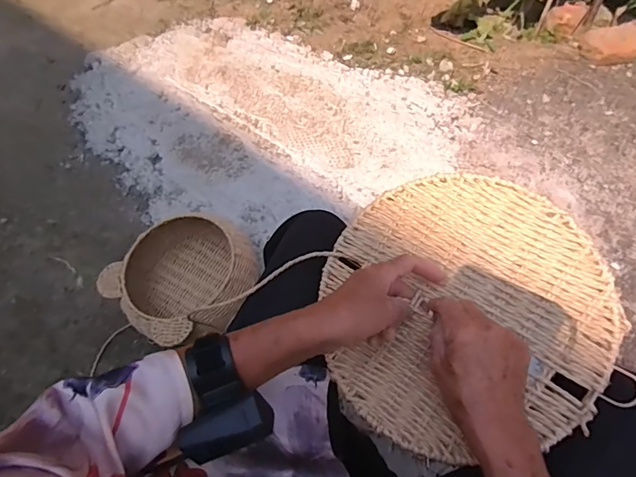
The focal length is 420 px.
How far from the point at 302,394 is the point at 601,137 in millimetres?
1337

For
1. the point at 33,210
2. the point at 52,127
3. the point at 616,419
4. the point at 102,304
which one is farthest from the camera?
the point at 52,127

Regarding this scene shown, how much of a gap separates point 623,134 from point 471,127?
473 millimetres

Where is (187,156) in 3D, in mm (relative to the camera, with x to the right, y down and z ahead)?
(-398, -250, 1289)

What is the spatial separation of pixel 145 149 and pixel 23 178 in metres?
0.378

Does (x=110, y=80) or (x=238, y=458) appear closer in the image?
(x=238, y=458)

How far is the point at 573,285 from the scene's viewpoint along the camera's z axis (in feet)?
1.309

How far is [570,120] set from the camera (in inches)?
53.07

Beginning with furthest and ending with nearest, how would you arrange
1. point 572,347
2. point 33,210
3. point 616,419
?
point 33,210
point 616,419
point 572,347

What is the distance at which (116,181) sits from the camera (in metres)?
1.245

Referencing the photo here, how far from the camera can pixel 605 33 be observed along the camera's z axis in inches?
58.61

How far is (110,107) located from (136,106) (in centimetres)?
8.8

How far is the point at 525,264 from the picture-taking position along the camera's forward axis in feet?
1.362

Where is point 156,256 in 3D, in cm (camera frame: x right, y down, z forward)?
(-40.6, 4.5, 106.5)

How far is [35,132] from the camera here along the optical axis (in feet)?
4.638

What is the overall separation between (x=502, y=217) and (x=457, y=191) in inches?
2.13

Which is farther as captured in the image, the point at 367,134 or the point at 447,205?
the point at 367,134

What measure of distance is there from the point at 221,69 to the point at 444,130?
813mm

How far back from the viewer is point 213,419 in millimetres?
322

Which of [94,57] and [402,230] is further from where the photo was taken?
[94,57]

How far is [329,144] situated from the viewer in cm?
129.7

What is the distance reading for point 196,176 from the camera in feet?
4.095

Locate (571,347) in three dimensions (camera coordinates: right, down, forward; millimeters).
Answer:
(235, 101, 388)
